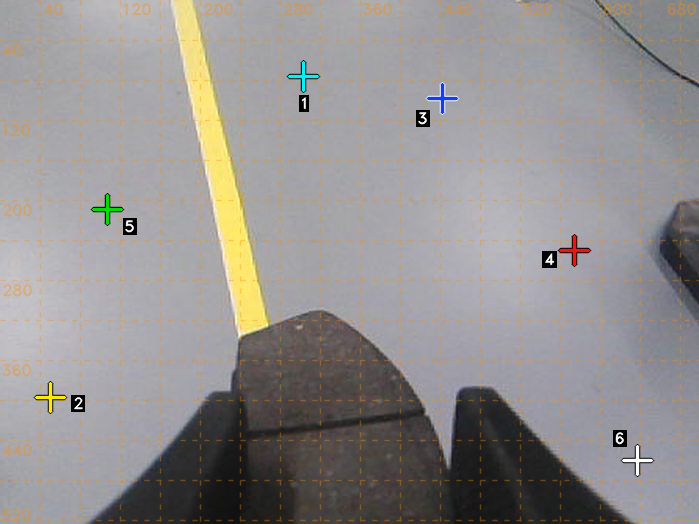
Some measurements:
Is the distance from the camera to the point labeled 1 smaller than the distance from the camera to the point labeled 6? No.
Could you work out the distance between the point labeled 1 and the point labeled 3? Roughly 0.34m.
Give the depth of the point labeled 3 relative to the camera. Roughly 1.83m.
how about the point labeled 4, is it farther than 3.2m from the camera No.
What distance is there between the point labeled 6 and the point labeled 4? Roughly 0.45m.
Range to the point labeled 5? Roughly 1.48m.
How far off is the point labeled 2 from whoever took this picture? Roughly 1.21m.
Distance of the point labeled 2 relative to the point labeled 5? Roughly 0.41m.
